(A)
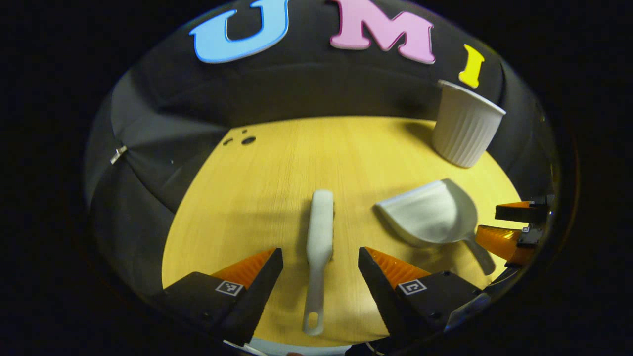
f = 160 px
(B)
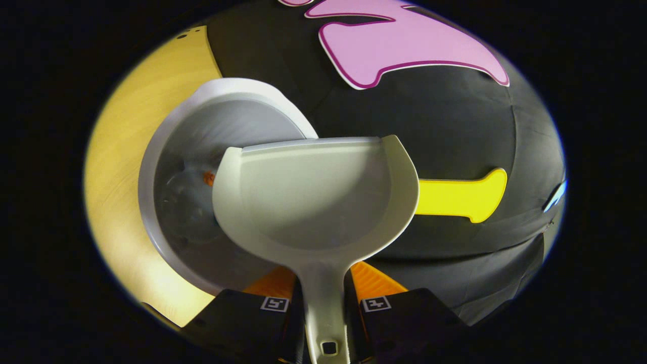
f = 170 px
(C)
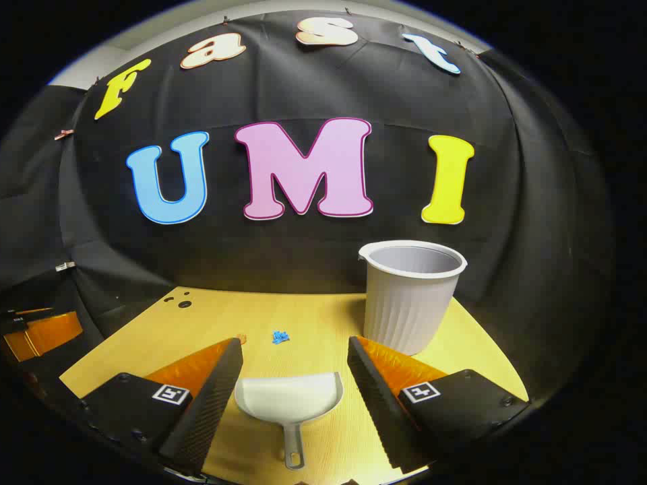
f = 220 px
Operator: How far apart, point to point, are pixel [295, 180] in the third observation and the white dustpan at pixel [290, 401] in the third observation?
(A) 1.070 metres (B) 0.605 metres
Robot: B
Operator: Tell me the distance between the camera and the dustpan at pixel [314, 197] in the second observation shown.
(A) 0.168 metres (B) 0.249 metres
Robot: A
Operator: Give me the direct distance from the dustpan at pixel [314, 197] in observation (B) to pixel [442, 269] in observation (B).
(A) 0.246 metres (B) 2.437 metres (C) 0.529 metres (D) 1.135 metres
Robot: C
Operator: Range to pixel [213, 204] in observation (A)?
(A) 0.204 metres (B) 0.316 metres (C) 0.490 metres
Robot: B
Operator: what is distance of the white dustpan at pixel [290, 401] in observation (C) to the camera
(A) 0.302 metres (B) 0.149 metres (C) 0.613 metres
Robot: A
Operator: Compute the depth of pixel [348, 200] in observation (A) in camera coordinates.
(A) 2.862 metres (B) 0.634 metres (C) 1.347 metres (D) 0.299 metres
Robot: D
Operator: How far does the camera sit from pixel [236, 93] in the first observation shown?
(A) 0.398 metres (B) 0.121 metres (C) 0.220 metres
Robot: A
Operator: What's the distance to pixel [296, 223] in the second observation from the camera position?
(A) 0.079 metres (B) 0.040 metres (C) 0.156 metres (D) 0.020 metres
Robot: C
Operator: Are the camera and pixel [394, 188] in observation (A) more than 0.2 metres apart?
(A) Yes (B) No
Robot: A
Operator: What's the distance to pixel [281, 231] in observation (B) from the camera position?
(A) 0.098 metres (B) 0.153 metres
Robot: B
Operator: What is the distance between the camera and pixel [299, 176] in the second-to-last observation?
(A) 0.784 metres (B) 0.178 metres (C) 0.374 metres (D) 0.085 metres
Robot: B
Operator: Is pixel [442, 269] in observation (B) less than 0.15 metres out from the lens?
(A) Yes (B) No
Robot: B
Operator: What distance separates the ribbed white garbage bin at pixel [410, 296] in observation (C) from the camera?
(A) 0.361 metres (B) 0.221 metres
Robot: A
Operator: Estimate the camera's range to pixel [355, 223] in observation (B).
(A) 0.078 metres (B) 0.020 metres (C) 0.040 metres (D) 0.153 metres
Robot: D
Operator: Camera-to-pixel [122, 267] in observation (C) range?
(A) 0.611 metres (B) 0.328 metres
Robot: A
